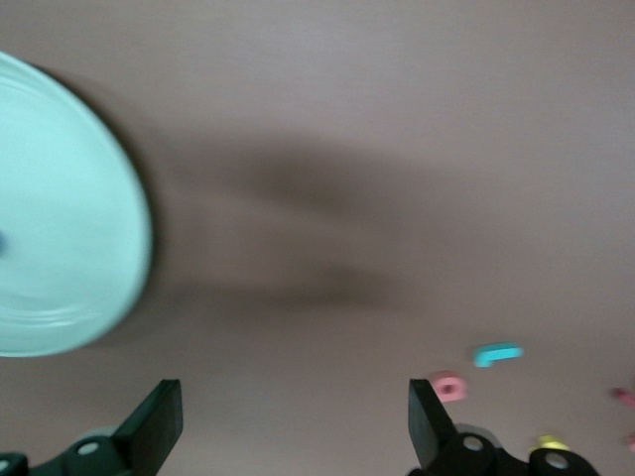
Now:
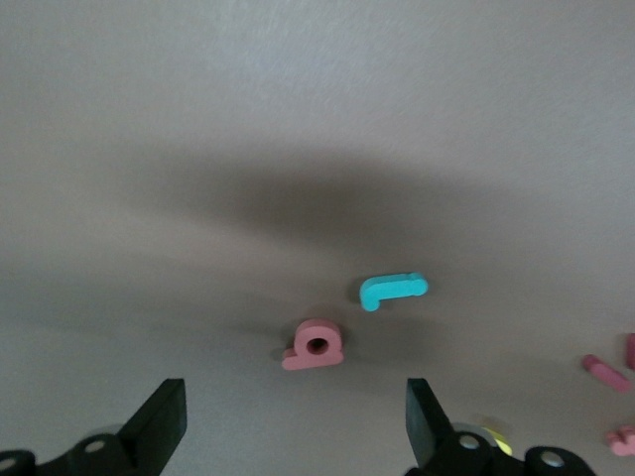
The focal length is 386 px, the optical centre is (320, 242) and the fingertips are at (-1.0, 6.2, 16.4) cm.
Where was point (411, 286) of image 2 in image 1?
[513, 351]
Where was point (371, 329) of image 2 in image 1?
[485, 378]
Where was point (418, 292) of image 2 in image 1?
[517, 355]
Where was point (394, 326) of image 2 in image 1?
[497, 375]
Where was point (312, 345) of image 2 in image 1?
[444, 389]
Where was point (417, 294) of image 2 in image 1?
[516, 356]
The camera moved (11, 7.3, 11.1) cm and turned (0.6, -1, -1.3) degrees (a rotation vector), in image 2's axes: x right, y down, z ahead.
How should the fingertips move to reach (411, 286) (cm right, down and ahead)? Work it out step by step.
Same point in image 1: (513, 351)
Lens distortion: small
With the camera's turn undone = (513, 351) rotated by (-0.6, 1, 1.3) degrees = (520, 361)
Parallax in x = 520 - 411 = 109 px
Pixels from centre = 520 - 320 = 200 px
Depth = (focal length * move right - pixels from centre * move ahead) / parallax = (386 * 11 - 200 * 11.1) / 109 = (4246 - 2220) / 109 = 2026 / 109 = 18.6 cm
Right of the camera = (x - centre x) * depth / focal length = (411 - 320) * 18.6 / 386 = 4.4 cm
Down from the camera = (y - centre y) * depth / focal length = (286 - 242) * 18.6 / 386 = 2.1 cm
From the fingertips = (right, down, depth) - fingertips = (4.4, 2.1, 18.6) - (-1.0, 6.2, 16.4) = (5.4, -4.1, 2.2) cm
Between the fingers? no
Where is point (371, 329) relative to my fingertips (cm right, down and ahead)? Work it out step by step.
Same point in image 1: (485, 378)
Lens distortion: small
With the camera's turn undone = (485, 378) rotated by (-0.6, 1, 1.3) degrees = (490, 387)
Parallax in x = 490 - 371 = 119 px
Pixels from centre = 490 - 320 = 170 px
Depth = (focal length * move right - pixels from centre * move ahead) / parallax = (386 * 11 - 170 * 11.1) / 119 = (4246 - 1887) / 119 = 2359 / 119 = 19.8 cm
Right of the camera = (x - centre x) * depth / focal length = (371 - 320) * 19.8 / 386 = 2.6 cm
Down from the camera = (y - centre y) * depth / focal length = (329 - 242) * 19.8 / 386 = 4.5 cm
From the fingertips = (right, down, depth) - fingertips = (2.6, 4.5, 19.8) - (-1.0, 6.2, 16.4) = (3.6, -1.7, 3.4) cm
Between the fingers? no
